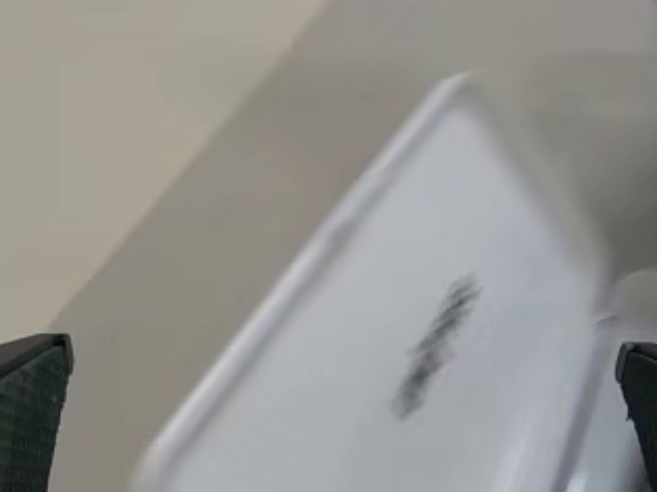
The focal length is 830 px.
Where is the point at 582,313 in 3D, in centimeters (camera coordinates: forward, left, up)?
(27.7, -8.4, -2.3)

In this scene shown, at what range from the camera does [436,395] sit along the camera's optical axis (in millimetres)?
203

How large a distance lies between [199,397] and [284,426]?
0.021m

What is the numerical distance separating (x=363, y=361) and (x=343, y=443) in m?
0.020

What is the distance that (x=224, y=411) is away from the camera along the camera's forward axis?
15.6 cm

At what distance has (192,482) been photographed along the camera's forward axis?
146 mm

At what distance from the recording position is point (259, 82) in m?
0.531

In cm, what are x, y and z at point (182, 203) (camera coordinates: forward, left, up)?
(41.6, 7.4, 2.1)

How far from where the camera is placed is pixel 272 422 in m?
0.163

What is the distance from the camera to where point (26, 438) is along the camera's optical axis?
8.2 centimetres

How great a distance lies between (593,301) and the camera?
0.954 ft

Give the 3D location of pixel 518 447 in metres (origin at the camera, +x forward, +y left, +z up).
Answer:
(0.223, -0.052, -0.055)

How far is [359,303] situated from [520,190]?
91 mm

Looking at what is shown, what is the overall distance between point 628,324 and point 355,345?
142 mm

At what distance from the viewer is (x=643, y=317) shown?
0.954 feet

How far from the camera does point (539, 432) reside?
0.232 metres
